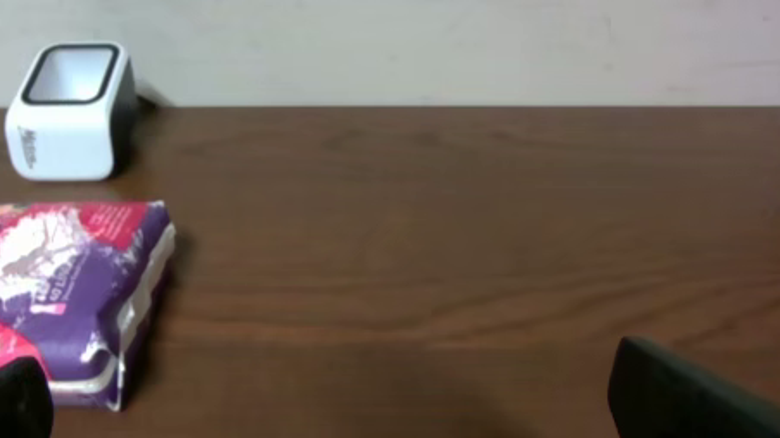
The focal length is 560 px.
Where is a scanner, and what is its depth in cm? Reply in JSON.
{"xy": [73, 107], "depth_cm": 45.1}
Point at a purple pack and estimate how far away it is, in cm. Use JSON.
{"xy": [28, 294], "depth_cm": 27.0}
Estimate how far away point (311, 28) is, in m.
0.557
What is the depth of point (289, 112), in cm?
59.3
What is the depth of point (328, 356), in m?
0.314
